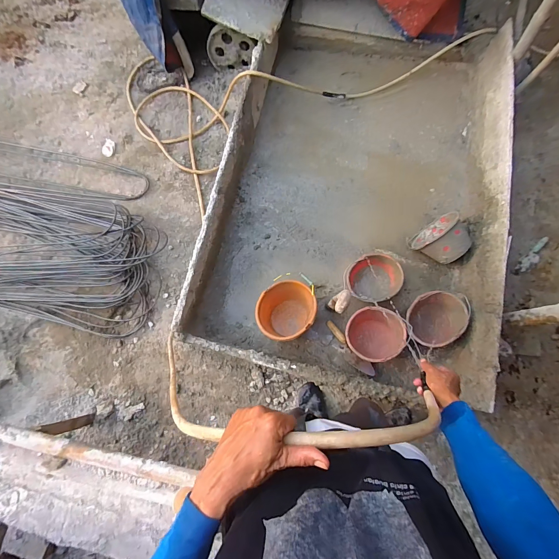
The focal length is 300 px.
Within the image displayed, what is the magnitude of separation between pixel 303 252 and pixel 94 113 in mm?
1734

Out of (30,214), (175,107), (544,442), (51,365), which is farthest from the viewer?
(175,107)

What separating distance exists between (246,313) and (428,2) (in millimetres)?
1849

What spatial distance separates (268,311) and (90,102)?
1973 mm

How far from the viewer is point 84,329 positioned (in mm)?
1612

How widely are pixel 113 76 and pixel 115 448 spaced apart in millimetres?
2379

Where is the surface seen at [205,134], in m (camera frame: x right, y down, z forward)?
(-0.461, -0.908, 1.878)

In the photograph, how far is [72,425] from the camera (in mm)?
1317

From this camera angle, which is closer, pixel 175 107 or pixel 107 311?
pixel 107 311

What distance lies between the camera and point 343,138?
1770 mm

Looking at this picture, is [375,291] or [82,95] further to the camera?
[82,95]

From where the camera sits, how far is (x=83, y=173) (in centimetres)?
189.9

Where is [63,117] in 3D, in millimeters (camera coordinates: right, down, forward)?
(-1466, -1100, 2036)

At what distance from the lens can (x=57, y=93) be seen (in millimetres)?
2097

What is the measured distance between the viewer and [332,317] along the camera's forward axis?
1441mm

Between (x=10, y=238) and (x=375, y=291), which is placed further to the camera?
(x=10, y=238)

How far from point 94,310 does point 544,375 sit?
7.371ft

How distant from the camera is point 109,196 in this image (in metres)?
1.80

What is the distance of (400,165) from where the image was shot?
5.626ft

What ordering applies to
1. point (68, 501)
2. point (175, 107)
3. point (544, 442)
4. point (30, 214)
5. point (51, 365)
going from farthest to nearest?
point (175, 107)
point (30, 214)
point (51, 365)
point (544, 442)
point (68, 501)

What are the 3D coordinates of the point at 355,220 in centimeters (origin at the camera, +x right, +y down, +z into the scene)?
(41.7, -32.5, 164.6)

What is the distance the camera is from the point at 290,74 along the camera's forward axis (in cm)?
203.7

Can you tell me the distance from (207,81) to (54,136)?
108.2 centimetres
